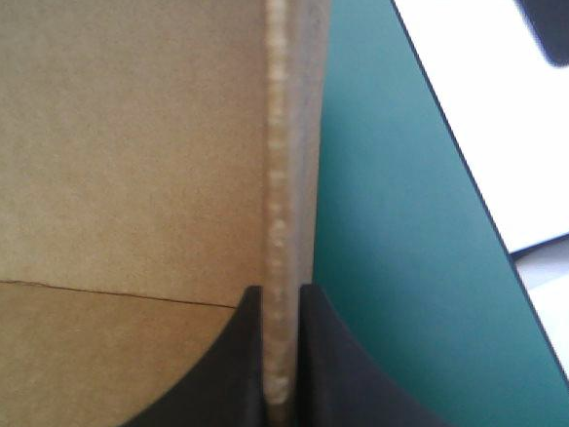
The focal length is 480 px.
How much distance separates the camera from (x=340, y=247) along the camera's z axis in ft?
0.944

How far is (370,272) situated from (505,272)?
0.241 ft

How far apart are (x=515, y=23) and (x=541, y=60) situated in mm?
27

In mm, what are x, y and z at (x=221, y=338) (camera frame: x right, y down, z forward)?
(-12, 24, 93)

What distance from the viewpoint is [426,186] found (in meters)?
0.284

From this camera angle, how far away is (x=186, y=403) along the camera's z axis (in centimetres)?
7.1

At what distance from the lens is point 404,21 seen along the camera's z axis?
11.83 inches

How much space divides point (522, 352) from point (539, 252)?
0.186 feet

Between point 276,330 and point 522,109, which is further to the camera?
point 522,109

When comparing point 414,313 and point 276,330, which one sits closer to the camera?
point 276,330

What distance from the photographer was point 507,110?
0.292 metres

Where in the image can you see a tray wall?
(285, 128)

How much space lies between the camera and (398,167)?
0.288m

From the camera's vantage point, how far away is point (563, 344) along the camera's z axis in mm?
273

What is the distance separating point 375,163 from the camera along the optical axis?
0.290 meters

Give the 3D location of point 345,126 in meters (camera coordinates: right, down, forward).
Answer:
(0.037, -0.054, 0.295)

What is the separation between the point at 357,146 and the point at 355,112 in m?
0.022
